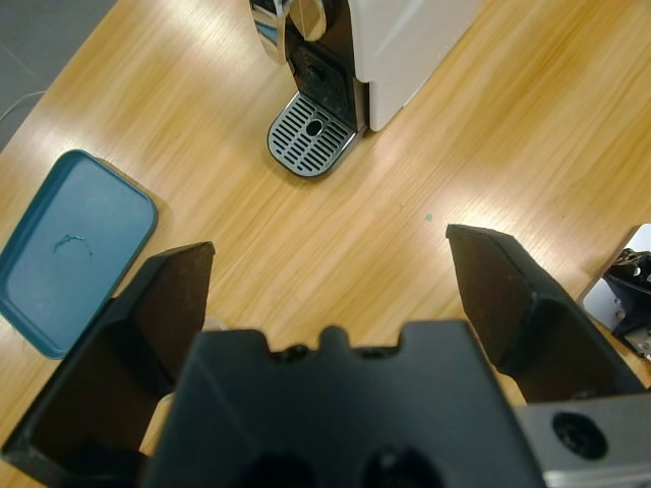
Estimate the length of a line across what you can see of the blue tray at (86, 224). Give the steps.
Actual size ≈ 24.1 cm
Edge pixels: (17, 329), (118, 174)
Apparent size = √((118 − 17)² + (329 − 174)²) = 185 px
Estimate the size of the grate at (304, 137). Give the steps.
Actual size ≈ 8.2 cm
Edge pixels: (278, 118), (336, 161)
Apparent size = √((336 − 278)² + (161 − 118)²) = 72 px
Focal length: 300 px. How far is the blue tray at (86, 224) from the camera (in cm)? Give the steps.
Depth = focal length × actual size ÷ apparent size = 300 × 24.1 ÷ 185 = 39.1 cm
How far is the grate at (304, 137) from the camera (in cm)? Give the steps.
Depth = focal length × actual size ÷ apparent size = 300 × 8.2 ÷ 72 = 34.2 cm
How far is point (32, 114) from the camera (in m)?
0.41
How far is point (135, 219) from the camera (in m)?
0.37
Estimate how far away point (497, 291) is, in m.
0.09
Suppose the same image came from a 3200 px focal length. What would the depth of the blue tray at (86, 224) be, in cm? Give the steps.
Depth = focal length × actual size ÷ apparent size = 3200 × 24.1 ÷ 185 = 416.9 cm
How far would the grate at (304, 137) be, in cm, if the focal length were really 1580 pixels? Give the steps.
Depth = focal length × actual size ÷ apparent size = 1580 × 8.2 ÷ 72 = 179.9 cm
